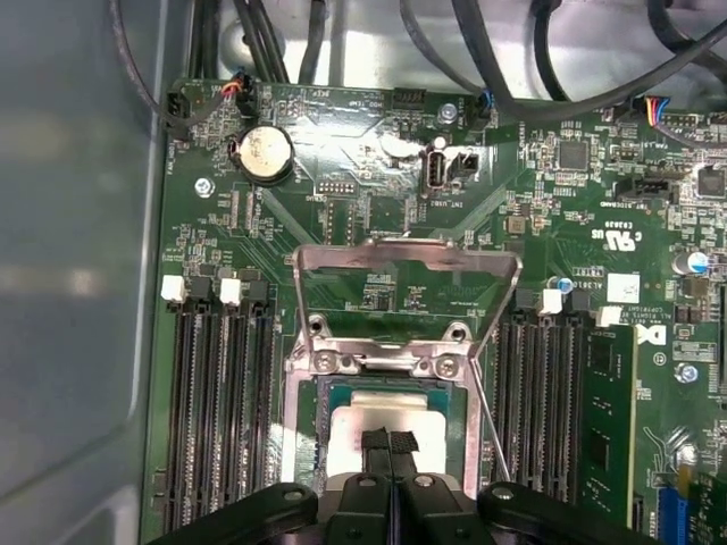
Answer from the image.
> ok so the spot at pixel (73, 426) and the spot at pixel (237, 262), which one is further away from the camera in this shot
The spot at pixel (237, 262).
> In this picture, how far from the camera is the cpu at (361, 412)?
16.5 cm.
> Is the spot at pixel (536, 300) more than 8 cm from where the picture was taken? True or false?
True.
